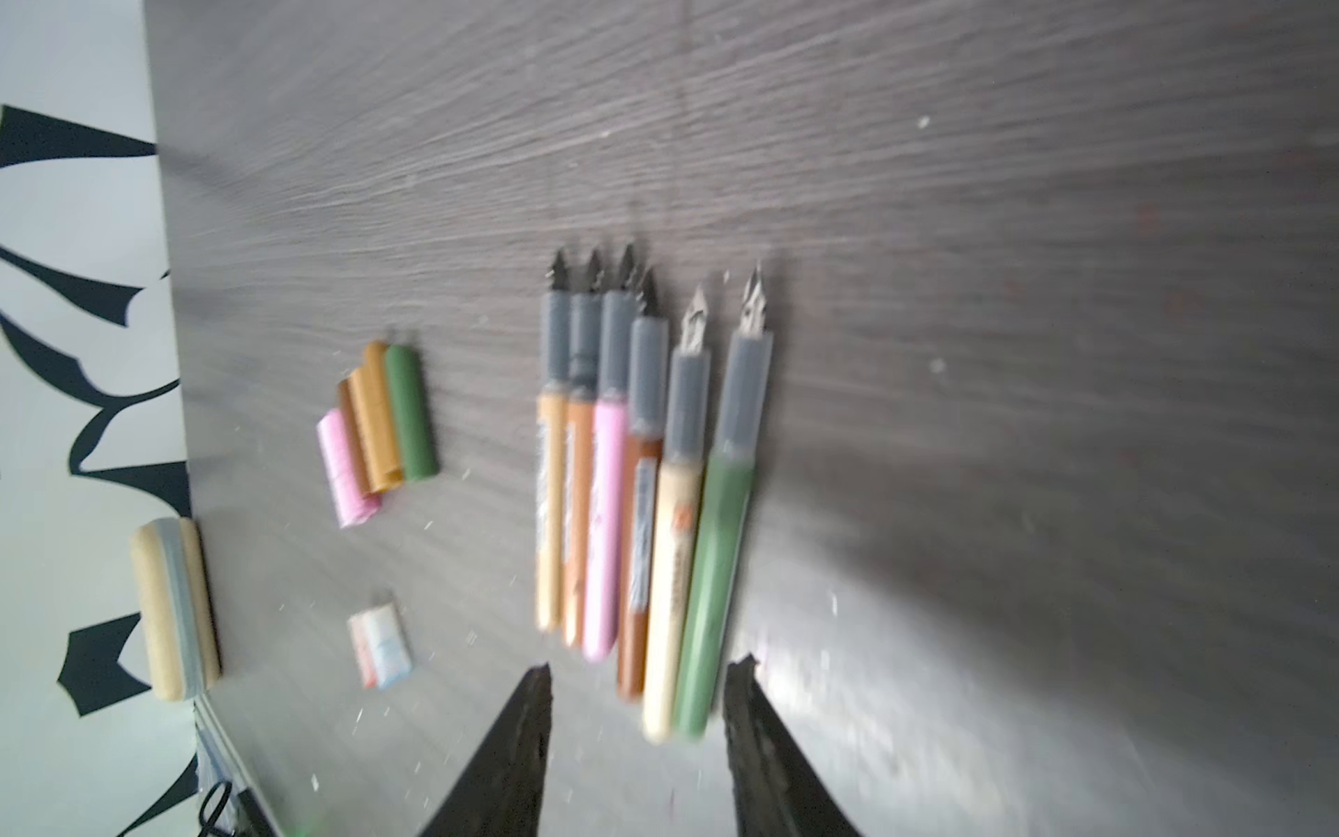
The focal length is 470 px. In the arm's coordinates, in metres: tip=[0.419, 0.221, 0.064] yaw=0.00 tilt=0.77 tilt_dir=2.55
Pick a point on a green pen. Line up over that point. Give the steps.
Green pen: pixel (727, 489)
Spot straight below the gripper: (731, 612)
Error right in the image: about 0.001 m
Error up in the image: about 0.032 m
Image right, in the arm's axes = (cos(yaw), sin(yaw)) = (cos(0.00), sin(0.00)) = (1.000, 0.000)
Image up, in the arm's axes = (-sin(yaw), cos(yaw)) = (0.000, 1.000)
Move = error right * image right + error up * image up = 0.001 * (1.000, 0.000) + 0.032 * (0.000, 1.000) = (0.001, 0.032) m
Target = tip + move = (0.419, 0.221) + (0.001, 0.032) = (0.420, 0.253) m
Length of the move = sqrt(0.001^2 + 0.032^2) = 0.032 m
Lined up already (within 0.02 m)? 0.032 >= 0.02, so no
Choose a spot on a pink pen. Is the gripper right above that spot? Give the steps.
Pink pen: pixel (616, 318)
Spot straight below the gripper: (731, 612)
Error right in the image: about -0.033 m
Error up in the image: about 0.075 m
Image right, in the arm's axes = (cos(yaw), sin(yaw)) = (cos(0.00), sin(0.00)) = (1.000, 0.000)
Image up, in the arm's axes = (-sin(yaw), cos(yaw)) = (0.000, 1.000)
Move = error right * image right + error up * image up = -0.033 * (1.000, 0.000) + 0.075 * (0.000, 1.000) = (-0.033, 0.075) m
Target = tip + move = (0.419, 0.221) + (-0.033, 0.075) = (0.386, 0.296) m
Length of the move = sqrt((-0.033)^2 + 0.075^2) = 0.082 m
Lined up (within 0.02 m)? 0.082 >= 0.02, so no
